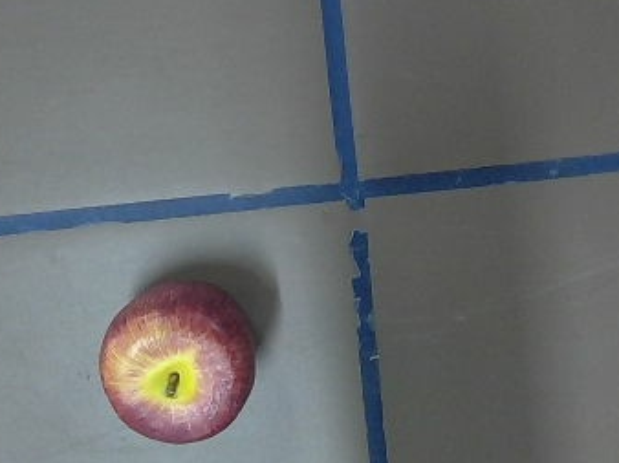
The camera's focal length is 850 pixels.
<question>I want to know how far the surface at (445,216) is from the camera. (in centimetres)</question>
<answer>44.4 centimetres</answer>
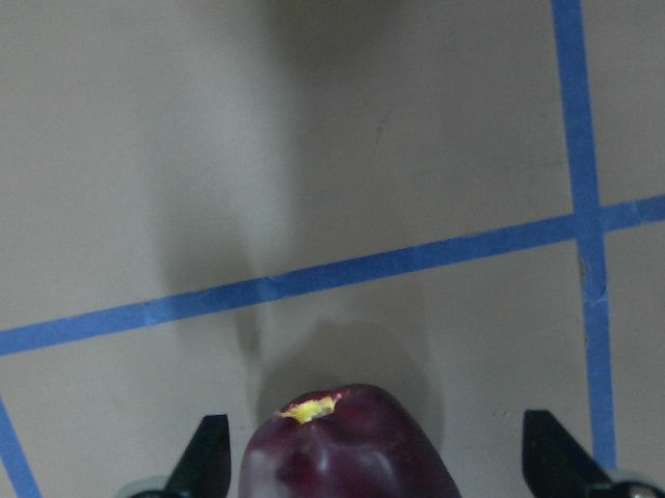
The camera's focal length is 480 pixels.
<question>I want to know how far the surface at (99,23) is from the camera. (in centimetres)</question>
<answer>15.8 centimetres</answer>
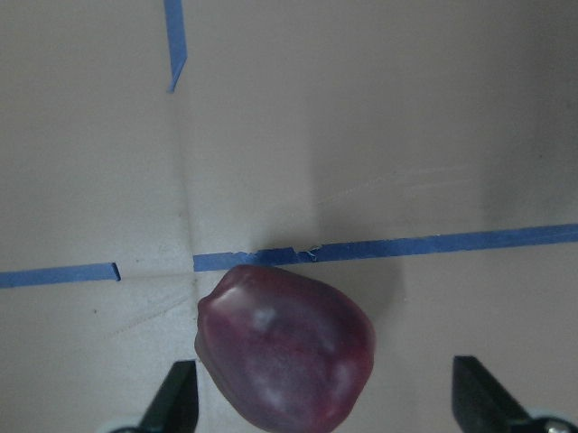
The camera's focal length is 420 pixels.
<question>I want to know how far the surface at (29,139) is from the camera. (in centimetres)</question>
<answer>24.8 centimetres</answer>
